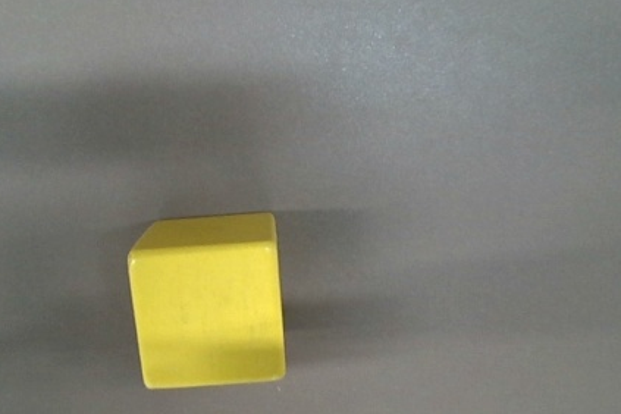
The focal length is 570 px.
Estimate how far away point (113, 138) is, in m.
0.23
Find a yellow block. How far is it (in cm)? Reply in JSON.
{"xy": [201, 273], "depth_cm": 18.8}
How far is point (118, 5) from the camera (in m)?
0.21
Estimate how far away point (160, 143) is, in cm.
22.5
